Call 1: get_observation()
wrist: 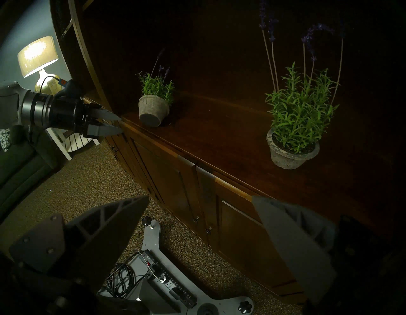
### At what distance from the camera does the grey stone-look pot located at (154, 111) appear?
43.8 centimeters or so.

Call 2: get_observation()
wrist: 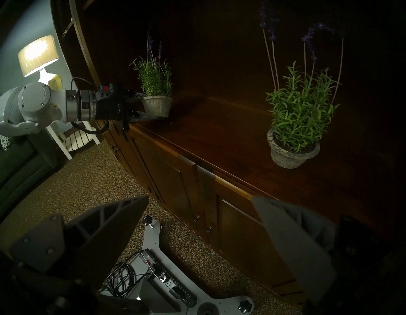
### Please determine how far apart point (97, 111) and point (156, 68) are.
They're about 21.9 centimeters apart.

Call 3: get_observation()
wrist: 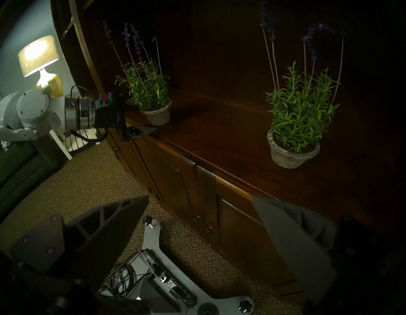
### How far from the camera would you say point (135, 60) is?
Roughly 54.6 centimeters from the viewpoint.

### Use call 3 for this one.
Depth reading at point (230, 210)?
Its depth is about 37.0 centimeters.

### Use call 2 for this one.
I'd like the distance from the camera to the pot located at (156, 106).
44.5 centimeters, roughly.

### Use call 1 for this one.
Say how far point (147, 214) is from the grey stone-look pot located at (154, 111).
Roughly 89.7 centimeters in a straight line.

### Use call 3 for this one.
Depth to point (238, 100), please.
Its depth is about 52.5 centimeters.

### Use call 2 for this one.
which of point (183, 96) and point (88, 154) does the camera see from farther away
Point (88, 154) is deeper.

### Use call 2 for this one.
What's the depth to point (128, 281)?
The camera is 69.8 centimeters from point (128, 281).

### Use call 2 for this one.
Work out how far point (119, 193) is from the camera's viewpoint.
Point (119, 193) sits about 123.8 centimeters away.

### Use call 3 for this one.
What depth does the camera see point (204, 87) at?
58.9 centimeters, roughly.

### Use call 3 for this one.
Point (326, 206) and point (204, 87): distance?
Roughly 54.1 centimeters in a straight line.

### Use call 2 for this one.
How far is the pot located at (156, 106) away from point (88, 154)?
Close to 171.7 centimeters.

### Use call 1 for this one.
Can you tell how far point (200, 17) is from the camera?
I'd estimate 41.1 centimeters.

